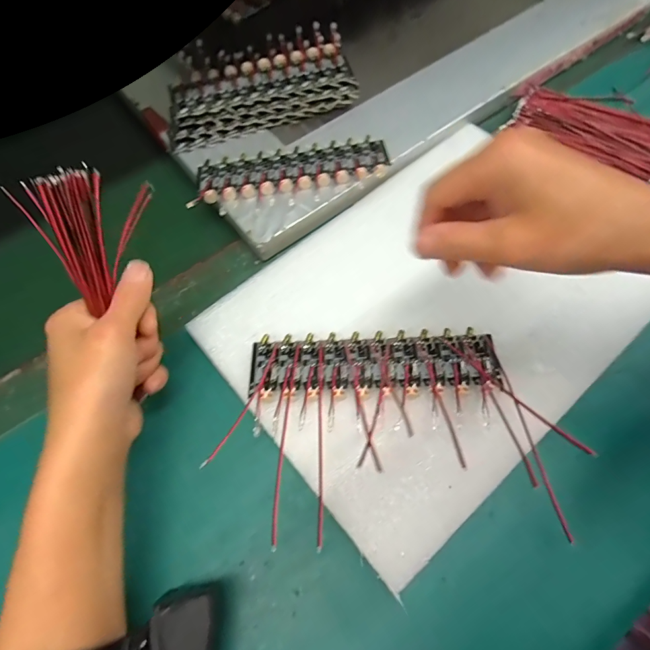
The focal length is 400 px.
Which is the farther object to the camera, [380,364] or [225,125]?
[225,125]

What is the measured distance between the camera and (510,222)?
167 millimetres

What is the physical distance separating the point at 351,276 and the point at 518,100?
26.8 centimetres

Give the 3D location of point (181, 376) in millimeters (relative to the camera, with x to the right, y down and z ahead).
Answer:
(-104, 38, 289)

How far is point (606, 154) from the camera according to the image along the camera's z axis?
0.359 metres

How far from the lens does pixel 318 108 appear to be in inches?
14.57

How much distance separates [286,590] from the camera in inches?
8.87

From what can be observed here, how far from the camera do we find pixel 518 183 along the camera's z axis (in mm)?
161

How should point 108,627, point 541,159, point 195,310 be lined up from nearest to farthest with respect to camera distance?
1. point 541,159
2. point 108,627
3. point 195,310

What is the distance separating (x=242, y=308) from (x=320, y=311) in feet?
0.193

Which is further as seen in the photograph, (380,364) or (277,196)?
(277,196)

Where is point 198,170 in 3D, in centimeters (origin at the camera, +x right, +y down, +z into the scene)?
(-11.1, -13.7, 35.1)

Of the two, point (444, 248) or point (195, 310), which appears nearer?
point (444, 248)

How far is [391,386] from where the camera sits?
0.259 m

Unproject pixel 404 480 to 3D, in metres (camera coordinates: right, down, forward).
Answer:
(0.048, 0.093, 0.238)

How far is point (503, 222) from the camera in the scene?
169 mm

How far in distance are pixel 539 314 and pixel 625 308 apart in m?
0.048

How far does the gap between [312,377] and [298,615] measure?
0.440ft

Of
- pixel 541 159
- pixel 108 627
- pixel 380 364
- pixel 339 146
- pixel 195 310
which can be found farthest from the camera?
pixel 339 146

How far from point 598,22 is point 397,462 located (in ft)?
1.662

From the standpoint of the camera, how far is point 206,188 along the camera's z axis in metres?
0.336

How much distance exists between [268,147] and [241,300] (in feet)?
0.494

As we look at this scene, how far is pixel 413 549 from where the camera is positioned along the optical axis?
0.723ft
